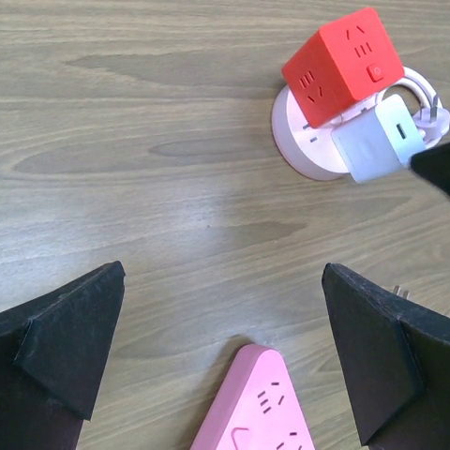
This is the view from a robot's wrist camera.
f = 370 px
Is the width of the white plug at pixel (376,141) shorter than 14 cm?
Yes
Is the cube at pixel (343,67) narrow enough to fit between gripper fingers opened all the way to 2.7 cm?
No
Along the camera's axes, how far is it from the white plug at pixel (376,141) to the cube at pixel (343,67) in each of left/right, up/down and forward/back? Use cm. No need to be exact.
Left 3 cm / up 5 cm / back 2 cm
